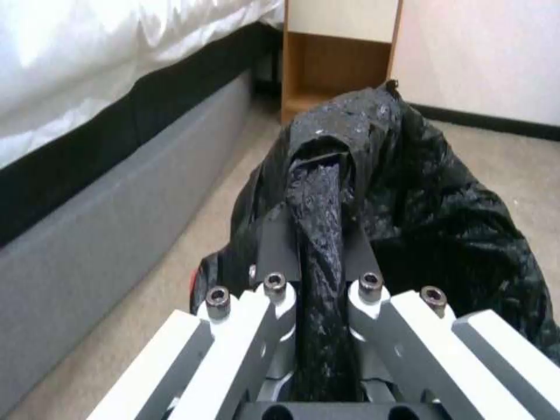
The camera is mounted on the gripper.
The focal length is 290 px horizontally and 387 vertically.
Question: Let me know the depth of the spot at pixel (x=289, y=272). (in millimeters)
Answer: It's roughly 97 mm from the lens.

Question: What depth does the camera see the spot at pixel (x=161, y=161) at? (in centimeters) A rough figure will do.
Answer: Depth: 59 cm.

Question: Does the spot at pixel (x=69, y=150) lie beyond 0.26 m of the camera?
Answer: Yes.

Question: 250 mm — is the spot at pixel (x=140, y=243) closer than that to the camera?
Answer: No.

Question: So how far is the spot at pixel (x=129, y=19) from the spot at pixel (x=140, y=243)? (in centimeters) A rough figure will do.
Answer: Roughly 31 cm.

